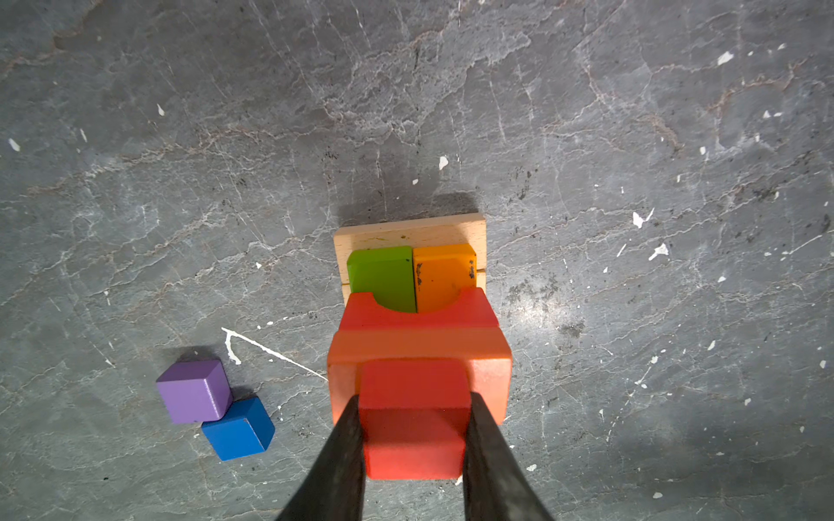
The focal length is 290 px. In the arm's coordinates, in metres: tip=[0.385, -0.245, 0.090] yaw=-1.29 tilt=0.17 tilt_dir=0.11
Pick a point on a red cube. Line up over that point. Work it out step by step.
Red cube: at (412, 443)
Where the gripper would land: (413, 415)
Gap right in the image ≈ -0.001 m
Gap up in the image ≈ 0.003 m
Image right, in the arm's axes = (cos(yaw), sin(yaw)) = (cos(-1.29), sin(-1.29)) = (0.277, -0.961)
Image up, in the arm's axes = (-sin(yaw), cos(yaw)) = (0.961, 0.277)
Move = gap right * image right + gap up * image up = -0.001 * (0.277, -0.961) + 0.003 * (0.961, 0.277) = (0.003, 0.002) m
Goal = tip + move = (0.385, -0.245) + (0.003, 0.002) = (0.388, -0.243) m
Distance to move = sqrt(0.003^2 + 0.002^2) = 0.004 m
Lined up before the move (within 0.02 m)? 0.004 < 0.02, so yes
